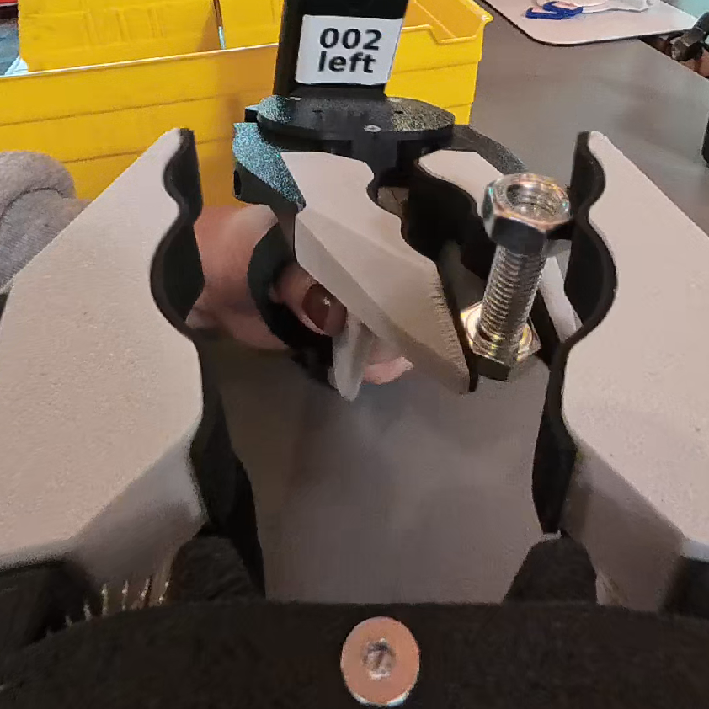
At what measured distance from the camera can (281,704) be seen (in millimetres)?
56

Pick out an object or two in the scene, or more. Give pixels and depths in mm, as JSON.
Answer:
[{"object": "bolt", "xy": [508, 284], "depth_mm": 129}, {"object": "yellow bin", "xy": [139, 82], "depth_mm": 319}]

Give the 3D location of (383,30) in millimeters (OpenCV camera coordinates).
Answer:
(11, -123, 232)

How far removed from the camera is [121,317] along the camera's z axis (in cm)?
8.9

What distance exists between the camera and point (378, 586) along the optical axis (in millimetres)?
234

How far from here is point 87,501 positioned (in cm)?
7.2

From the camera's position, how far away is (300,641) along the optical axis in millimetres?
58

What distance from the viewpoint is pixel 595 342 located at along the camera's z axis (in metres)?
0.083

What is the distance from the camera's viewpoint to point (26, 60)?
1.553 ft

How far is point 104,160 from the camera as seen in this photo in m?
0.349

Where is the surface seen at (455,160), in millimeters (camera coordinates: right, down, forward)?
(32, -64, 205)
